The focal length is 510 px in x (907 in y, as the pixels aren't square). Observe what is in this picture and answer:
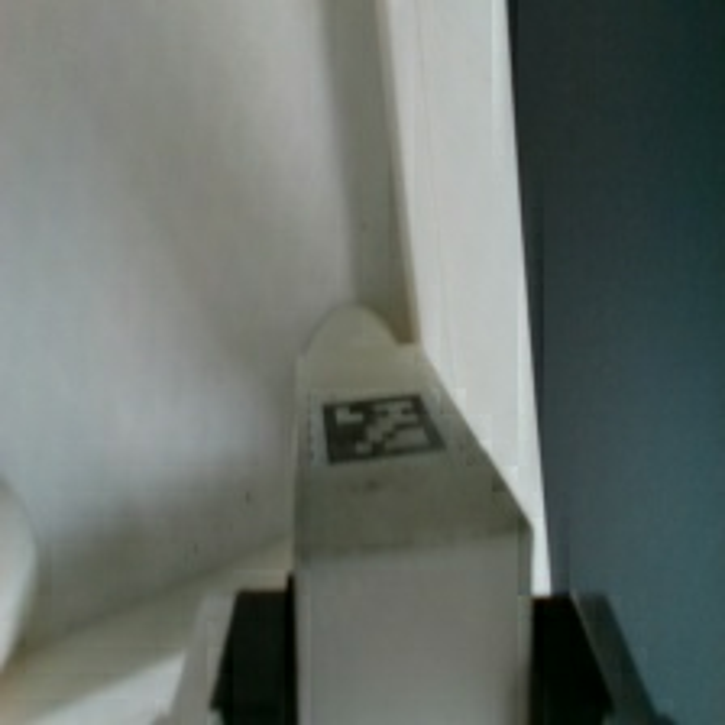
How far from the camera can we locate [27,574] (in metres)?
0.150

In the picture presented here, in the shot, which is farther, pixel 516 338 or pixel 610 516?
pixel 610 516

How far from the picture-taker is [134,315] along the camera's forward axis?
14.6cm

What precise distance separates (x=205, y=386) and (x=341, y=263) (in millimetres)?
45

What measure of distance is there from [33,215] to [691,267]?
19.4 centimetres

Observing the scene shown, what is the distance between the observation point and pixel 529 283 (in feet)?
0.516

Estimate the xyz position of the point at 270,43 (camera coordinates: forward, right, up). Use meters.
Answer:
(0.140, -0.027, 0.048)

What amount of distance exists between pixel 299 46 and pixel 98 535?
0.328ft

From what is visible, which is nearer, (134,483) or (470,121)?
(470,121)

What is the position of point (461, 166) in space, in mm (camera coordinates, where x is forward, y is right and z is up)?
(121, 22, 25)

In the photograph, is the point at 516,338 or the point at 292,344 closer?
the point at 516,338

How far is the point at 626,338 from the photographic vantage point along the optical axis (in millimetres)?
162

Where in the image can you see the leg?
[396,519]

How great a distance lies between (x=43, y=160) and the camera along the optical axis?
0.455 ft

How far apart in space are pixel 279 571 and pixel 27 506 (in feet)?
0.247

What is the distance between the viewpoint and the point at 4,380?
145 millimetres

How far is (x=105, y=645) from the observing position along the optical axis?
0.482ft

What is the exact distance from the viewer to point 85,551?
153 mm
